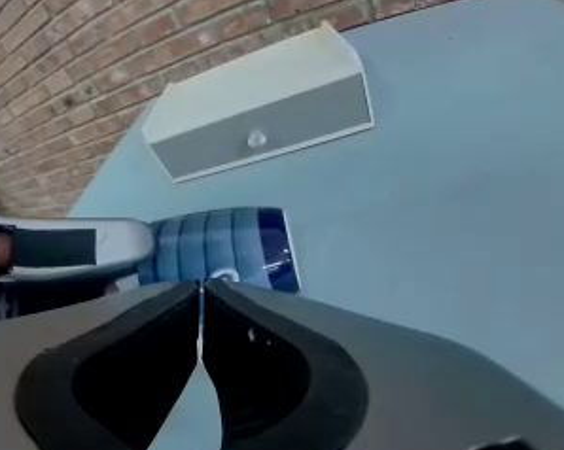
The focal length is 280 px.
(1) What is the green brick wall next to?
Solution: The brick wall is reddish-brown rather than green, and it is next to the light blue table.
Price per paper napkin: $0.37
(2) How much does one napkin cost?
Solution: One paper napkin costs $0.37.
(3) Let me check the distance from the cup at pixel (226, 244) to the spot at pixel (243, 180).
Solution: 151 millimetres
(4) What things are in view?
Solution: A blue ribbed cup-like object, a white and grey box with a small knob, a light blue table, a brick wall, a silver and black object at the left, and the gripper's dark fingers.
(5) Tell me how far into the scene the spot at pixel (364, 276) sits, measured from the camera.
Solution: 212 millimetres
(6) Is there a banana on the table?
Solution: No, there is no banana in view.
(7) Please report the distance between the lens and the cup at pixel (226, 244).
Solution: 168 millimetres
